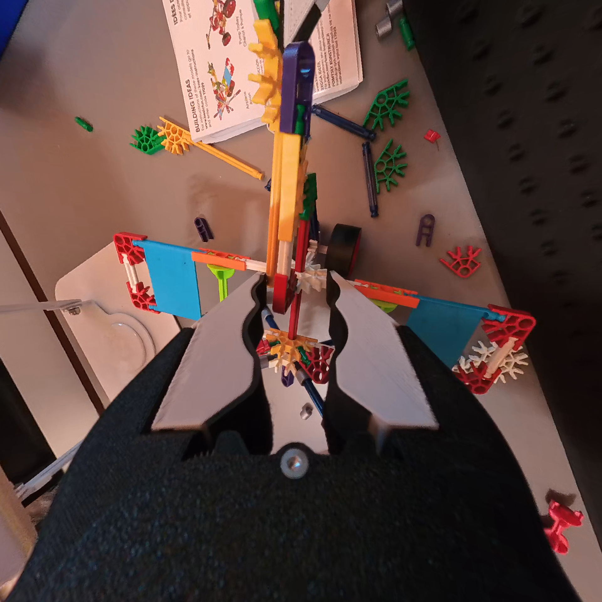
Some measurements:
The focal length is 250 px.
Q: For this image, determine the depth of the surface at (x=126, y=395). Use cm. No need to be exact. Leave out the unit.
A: 7
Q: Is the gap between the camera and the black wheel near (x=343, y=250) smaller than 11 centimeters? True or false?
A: False
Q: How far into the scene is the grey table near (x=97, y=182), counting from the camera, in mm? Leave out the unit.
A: 277
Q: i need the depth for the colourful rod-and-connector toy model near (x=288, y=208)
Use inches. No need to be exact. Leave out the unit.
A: 4
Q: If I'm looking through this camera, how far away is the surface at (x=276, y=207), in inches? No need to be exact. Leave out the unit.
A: 5
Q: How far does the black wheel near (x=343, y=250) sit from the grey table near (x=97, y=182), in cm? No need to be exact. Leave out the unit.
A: 29
